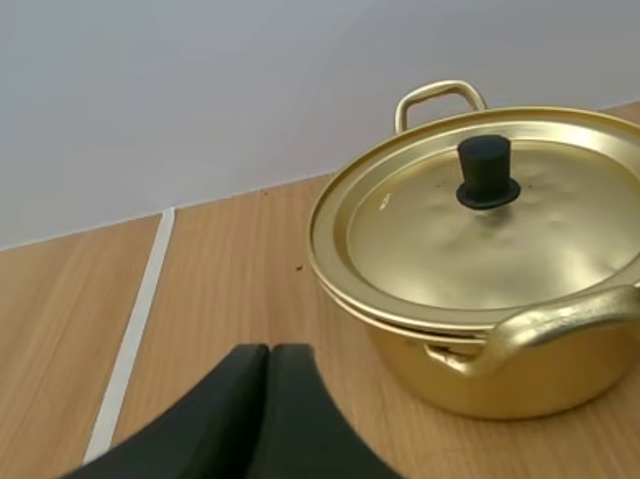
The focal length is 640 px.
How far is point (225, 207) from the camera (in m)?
0.496
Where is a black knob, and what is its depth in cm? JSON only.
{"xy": [489, 187], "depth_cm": 27.2}
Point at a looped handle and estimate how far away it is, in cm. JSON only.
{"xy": [453, 86], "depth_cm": 35.7}
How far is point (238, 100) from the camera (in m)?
0.467
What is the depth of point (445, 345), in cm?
23.3
